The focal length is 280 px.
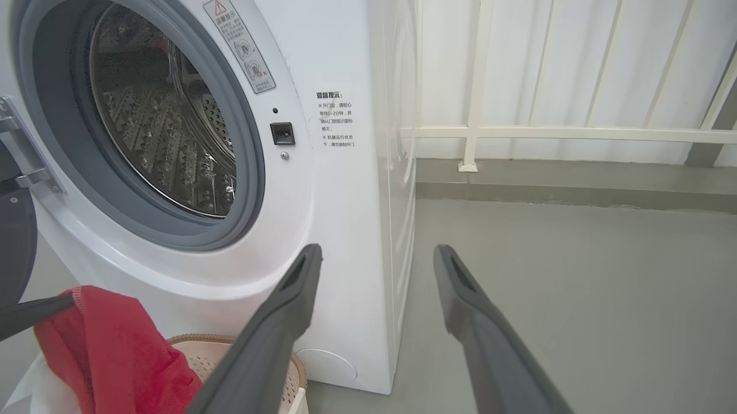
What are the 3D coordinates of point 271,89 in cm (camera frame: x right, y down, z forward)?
(-8.5, -10.3, 25.1)

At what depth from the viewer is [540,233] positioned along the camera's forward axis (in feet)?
2.610

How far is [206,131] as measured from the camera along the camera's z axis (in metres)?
0.638

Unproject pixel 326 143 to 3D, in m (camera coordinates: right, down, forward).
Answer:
(-0.035, -0.053, 0.245)

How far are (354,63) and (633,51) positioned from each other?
1.118 meters

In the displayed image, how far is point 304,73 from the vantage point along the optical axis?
0.723 feet

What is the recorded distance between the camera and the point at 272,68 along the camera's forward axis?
0.788 feet

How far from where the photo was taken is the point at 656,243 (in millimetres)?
712

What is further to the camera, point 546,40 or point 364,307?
point 546,40

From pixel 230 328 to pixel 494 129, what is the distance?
0.941 m

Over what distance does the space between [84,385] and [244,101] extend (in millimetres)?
293

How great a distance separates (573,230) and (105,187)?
1051mm

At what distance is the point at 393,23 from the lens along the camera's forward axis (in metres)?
0.259

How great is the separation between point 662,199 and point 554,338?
0.730m

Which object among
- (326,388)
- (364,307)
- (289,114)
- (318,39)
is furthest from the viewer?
(326,388)

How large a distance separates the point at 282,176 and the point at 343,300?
16.4 cm

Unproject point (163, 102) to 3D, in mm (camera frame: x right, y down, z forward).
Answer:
(-407, -205, 556)

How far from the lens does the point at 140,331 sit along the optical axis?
27.3 centimetres

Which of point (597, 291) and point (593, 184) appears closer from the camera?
point (597, 291)

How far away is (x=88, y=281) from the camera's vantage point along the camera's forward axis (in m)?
0.485

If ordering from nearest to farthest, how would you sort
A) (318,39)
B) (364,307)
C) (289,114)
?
(318,39)
(289,114)
(364,307)

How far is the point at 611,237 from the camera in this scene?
2.458 ft

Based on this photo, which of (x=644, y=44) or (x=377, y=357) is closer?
(x=377, y=357)
